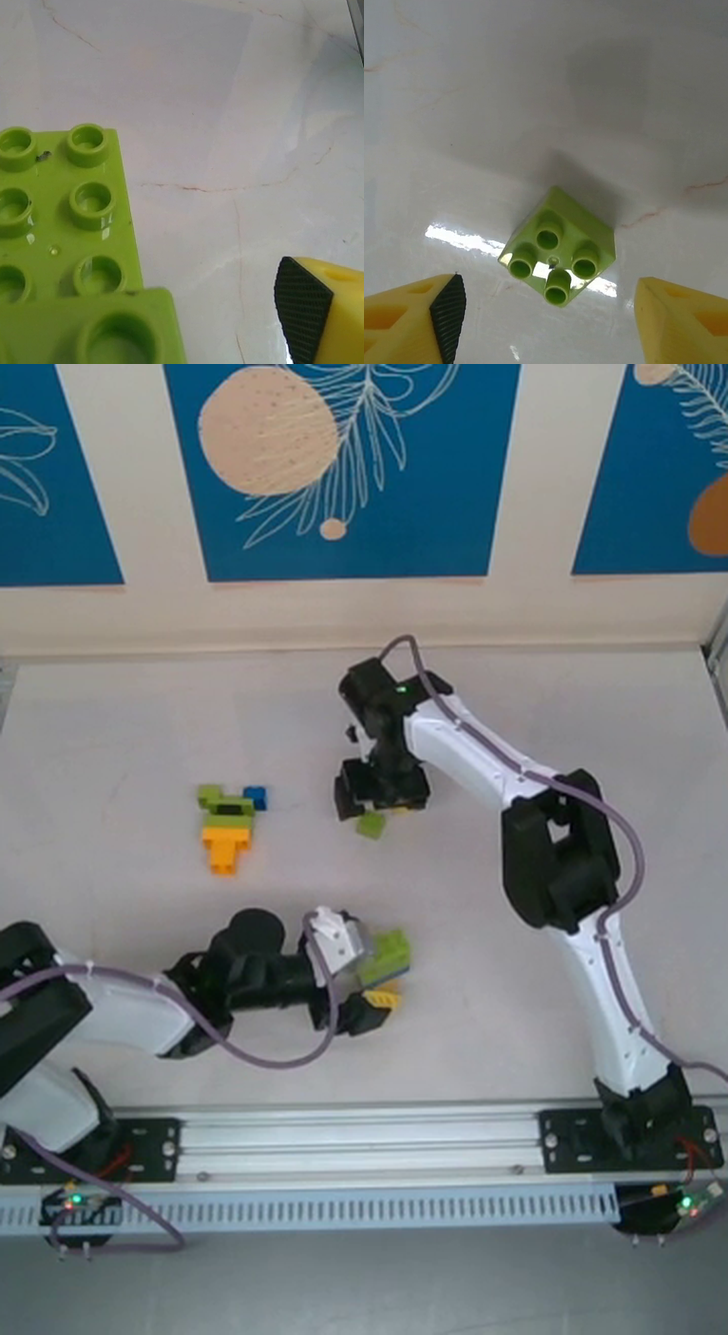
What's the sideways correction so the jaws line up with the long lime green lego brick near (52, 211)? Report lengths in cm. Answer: 1.8 to the left
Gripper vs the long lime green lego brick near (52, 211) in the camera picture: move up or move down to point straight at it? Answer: up
